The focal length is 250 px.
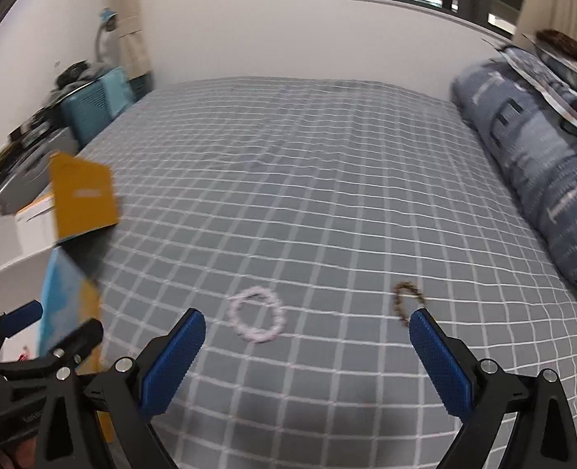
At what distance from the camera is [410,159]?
22.21 inches

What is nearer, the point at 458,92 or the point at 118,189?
the point at 118,189

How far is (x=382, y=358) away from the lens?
245 millimetres

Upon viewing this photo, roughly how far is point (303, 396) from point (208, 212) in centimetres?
33.7

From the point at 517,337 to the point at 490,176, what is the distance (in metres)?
0.495

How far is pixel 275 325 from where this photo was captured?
0.912 ft

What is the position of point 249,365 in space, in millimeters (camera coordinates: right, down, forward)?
(-45, 142, 249)

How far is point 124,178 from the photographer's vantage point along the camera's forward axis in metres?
0.557

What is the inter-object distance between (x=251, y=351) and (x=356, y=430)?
143 mm

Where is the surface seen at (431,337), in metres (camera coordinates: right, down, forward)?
(0.056, 0.041, 0.083)

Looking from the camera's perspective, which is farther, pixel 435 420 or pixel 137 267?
pixel 137 267

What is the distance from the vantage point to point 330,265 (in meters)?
0.348

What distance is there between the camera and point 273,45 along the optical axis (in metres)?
0.826

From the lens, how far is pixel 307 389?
0.228m

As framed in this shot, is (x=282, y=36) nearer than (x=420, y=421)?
No

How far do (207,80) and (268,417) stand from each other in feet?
3.979

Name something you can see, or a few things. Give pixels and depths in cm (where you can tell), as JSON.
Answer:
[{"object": "grey checked bedsheet", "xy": [304, 179], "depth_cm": 50.8}, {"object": "brown bead bracelet", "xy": [407, 302]}, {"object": "pale pink bead bracelet", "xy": [257, 313]}, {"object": "rolled blue patterned duvet", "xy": [550, 170]}, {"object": "teal box", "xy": [93, 105]}]

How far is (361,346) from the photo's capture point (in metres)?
0.259
